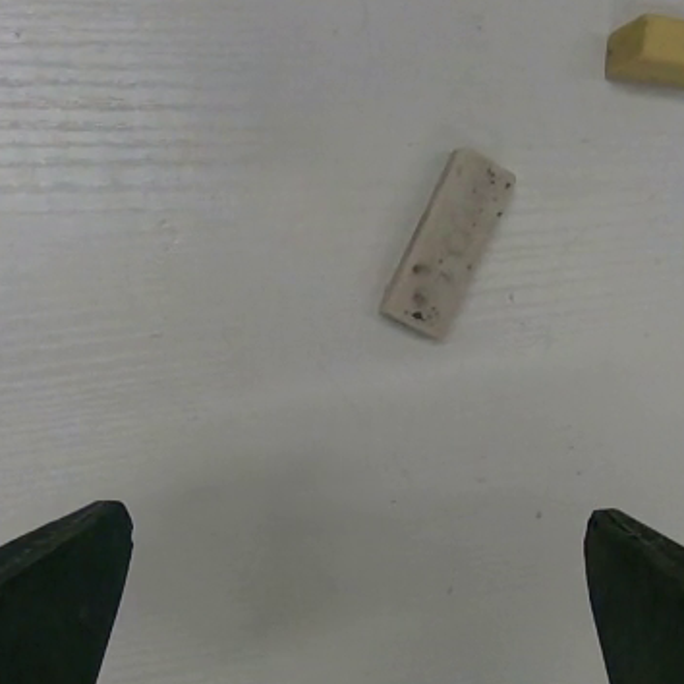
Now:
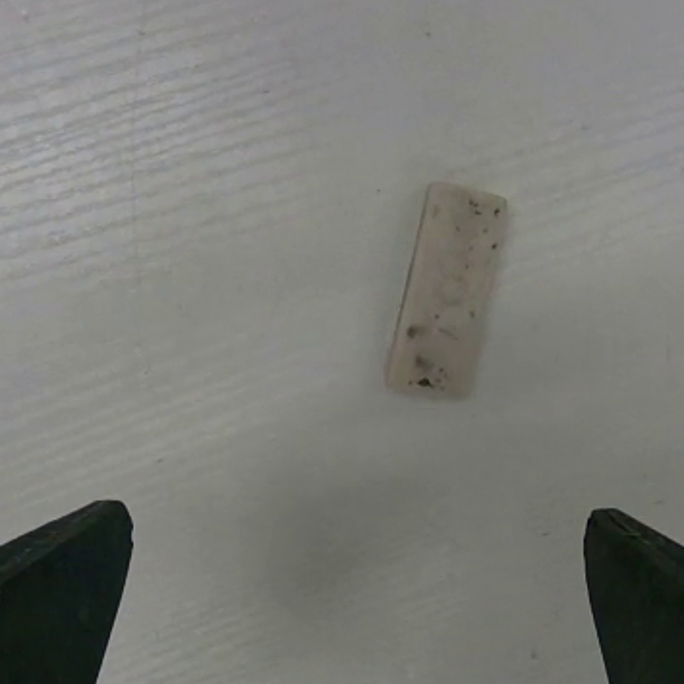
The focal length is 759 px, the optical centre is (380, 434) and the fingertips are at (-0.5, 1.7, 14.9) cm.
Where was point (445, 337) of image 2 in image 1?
[443, 280]
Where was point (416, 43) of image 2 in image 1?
[468, 32]
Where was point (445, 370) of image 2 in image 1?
[437, 309]
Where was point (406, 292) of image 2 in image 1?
[417, 235]
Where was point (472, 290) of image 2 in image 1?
[473, 247]
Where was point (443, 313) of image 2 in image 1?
[446, 260]
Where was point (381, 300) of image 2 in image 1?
[393, 237]
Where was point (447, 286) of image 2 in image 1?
[454, 238]
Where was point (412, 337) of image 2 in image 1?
[416, 273]
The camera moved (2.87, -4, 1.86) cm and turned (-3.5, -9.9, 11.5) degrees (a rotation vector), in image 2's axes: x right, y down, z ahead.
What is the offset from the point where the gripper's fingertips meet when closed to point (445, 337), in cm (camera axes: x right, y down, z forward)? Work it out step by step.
Same point in image 1: (443, 280)
Lens distortion: small
Corrected for the turn = (443, 280) rotated by (3.5, 9.9, -11.5) degrees = (541, 203)
Shift in y = 203 - 337 = -134 px
Pixels from centre = 203 - 434 = -231 px
Depth = (focal length · move down - pixels from centre · move ahead) / shift = (759 · (-4) - (-231) · 1.86) / (-134) = (-3036 - (-429.66)) / (-134) = -2606.34 / (-134) = 19.5 cm
Right of the camera = (x - centre x) · depth / focal length = (445 - 380) · 19.5 / 759 = 1.7 cm
Down from the camera = (y - centre y) · depth / focal length = (337 - 434) · 19.5 / 759 = -2.5 cm
Offset = (right, down, depth) - fingertips = (1.7, -2.5, 19.5) - (-0.5, 1.7, 14.9) = (2.2, -4.2, 4.6) cm
If I closed now, would that point be between the fingertips? no
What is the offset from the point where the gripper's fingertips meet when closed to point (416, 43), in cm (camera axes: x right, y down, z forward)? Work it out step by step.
Same point in image 1: (468, 32)
Lens distortion: small
Corrected for the turn = (468, 32) rotated by (3.5, 9.9, -11.5) degrees = (516, -65)
Shift in y = -65 - 43 = -108 px
Pixels from centre = -65 - 434 = -499 px
Depth = (focal length · move down - pixels from centre · move ahead) / shift = (759 · (-4) - (-499) · 1.86) / (-108) = (-3036 - (-928.14)) / (-108) = -2107.86 / (-108) = 19.5 cm
Right of the camera ≈ 0.9 cm
Down from the camera ≈ -10.2 cm
Offset = (right, down, depth) - fingertips = (0.9, -10.2, 19.5) - (-0.5, 1.7, 14.9) = (1.4, -11.9, 4.6) cm
If I closed now, would that point be between the fingertips? no
